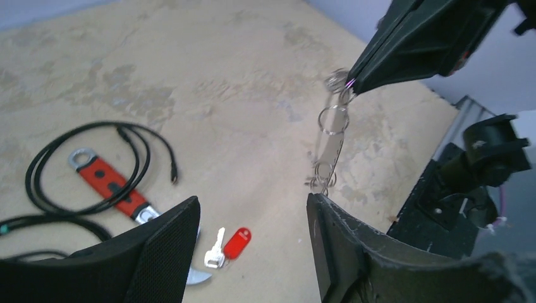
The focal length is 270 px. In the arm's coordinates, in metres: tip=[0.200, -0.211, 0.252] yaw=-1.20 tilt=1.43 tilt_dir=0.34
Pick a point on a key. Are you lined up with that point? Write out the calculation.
Key: at (215, 257)
Going straight down, the gripper lands at: (226, 276)
Offset right in the image ≈ -0.016 m
Offset up in the image ≈ 0.021 m
Image right, in the arm's axes = (cos(yaw), sin(yaw)) = (cos(-1.20), sin(-1.20)) = (0.362, -0.932)
Image up, in the arm's axes = (-sin(yaw), cos(yaw)) = (0.932, 0.362)
Move = offset right × image right + offset up × image up = -0.016 × (0.362, -0.932) + 0.021 × (0.932, 0.362) = (0.014, 0.023) m
Target = tip + move = (0.200, -0.211) + (0.014, 0.023) = (0.214, -0.188) m
Length of the move = √(0.014² + 0.023²) = 0.027 m
Lined up (within 0.02 m)? 0.027 ≥ 0.02, so no
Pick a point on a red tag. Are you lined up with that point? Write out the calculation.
Red tag: at (233, 249)
Going straight down, the gripper lands at: (226, 276)
Offset right in the image ≈ 0.006 m
Offset up in the image ≈ 0.033 m
Image right, in the arm's axes = (cos(yaw), sin(yaw)) = (cos(-1.20), sin(-1.20)) = (0.362, -0.932)
Image up, in the arm's axes = (-sin(yaw), cos(yaw)) = (0.932, 0.362)
Move = offset right × image right + offset up × image up = 0.006 × (0.362, -0.932) + 0.033 × (0.932, 0.362) = (0.033, 0.006) m
Target = tip + move = (0.200, -0.211) + (0.033, 0.006) = (0.233, -0.205) m
Length of the move = √(0.033² + 0.006²) = 0.034 m
Lined up (within 0.02 m)? 0.034 ≥ 0.02, so no
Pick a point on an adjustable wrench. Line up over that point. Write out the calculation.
Adjustable wrench: at (107, 181)
Going straight down, the gripper lands at: (226, 276)
Offset right in the image ≈ -0.169 m
Offset up in the image ≈ 0.107 m
Image right, in the arm's axes = (cos(yaw), sin(yaw)) = (cos(-1.20), sin(-1.20)) = (0.362, -0.932)
Image up, in the arm's axes = (-sin(yaw), cos(yaw)) = (0.932, 0.362)
Move = offset right × image right + offset up × image up = -0.169 × (0.362, -0.932) + 0.107 × (0.932, 0.362) = (0.039, 0.196) m
Target = tip + move = (0.200, -0.211) + (0.039, 0.196) = (0.239, -0.015) m
Length of the move = √(0.039² + 0.196²) = 0.200 m
Already lined up (within 0.02 m)? 0.200 ≥ 0.02, so no
